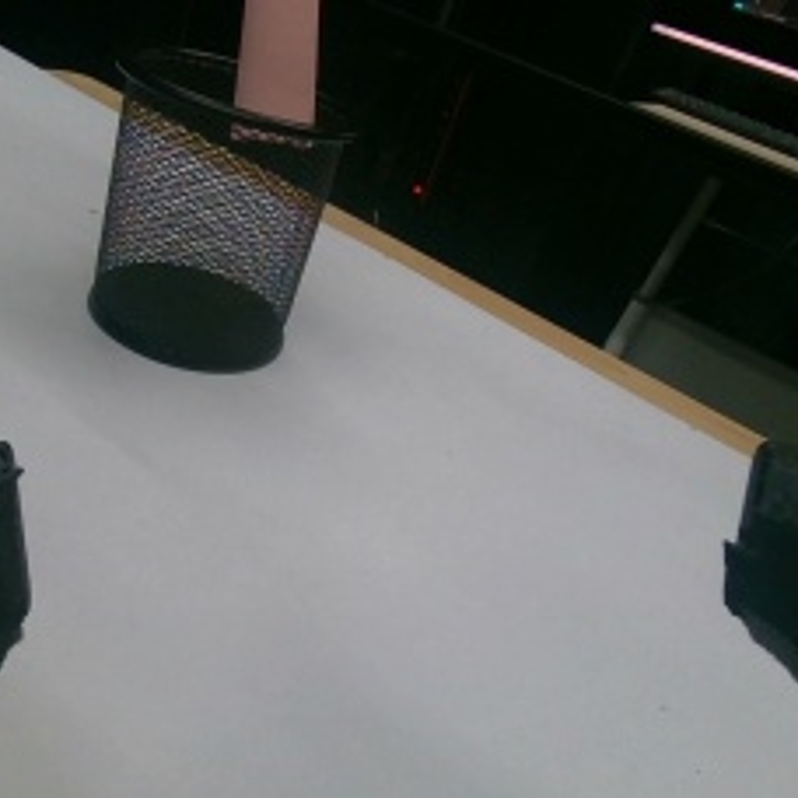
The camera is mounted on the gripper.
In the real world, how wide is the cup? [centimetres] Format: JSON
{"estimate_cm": 7.5}

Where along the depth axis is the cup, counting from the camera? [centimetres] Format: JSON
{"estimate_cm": 25.6}

